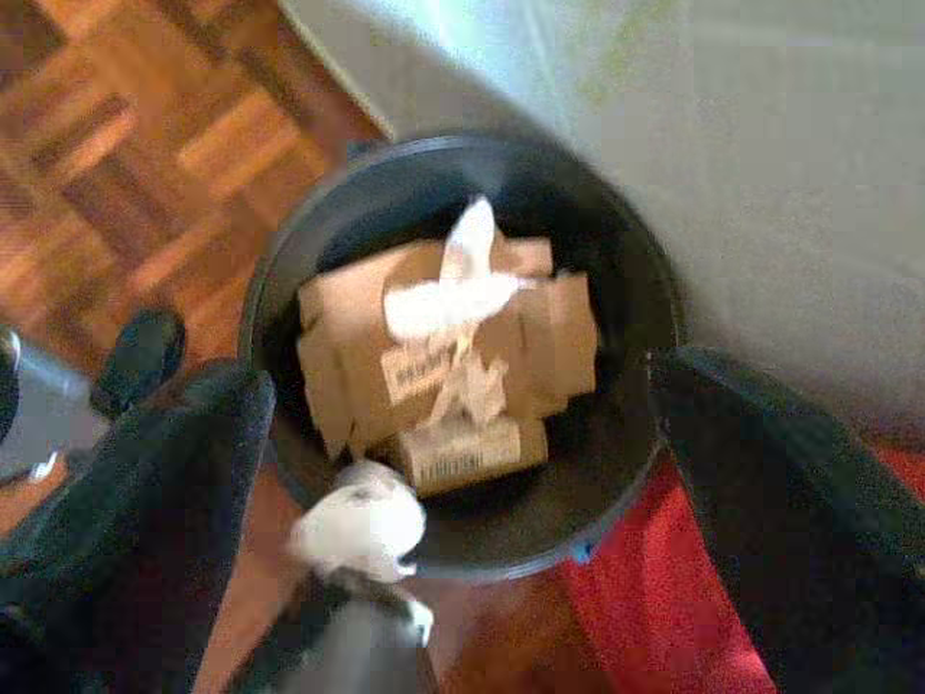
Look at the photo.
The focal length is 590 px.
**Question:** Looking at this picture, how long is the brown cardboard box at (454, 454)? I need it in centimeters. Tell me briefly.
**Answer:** close to 12.7cm

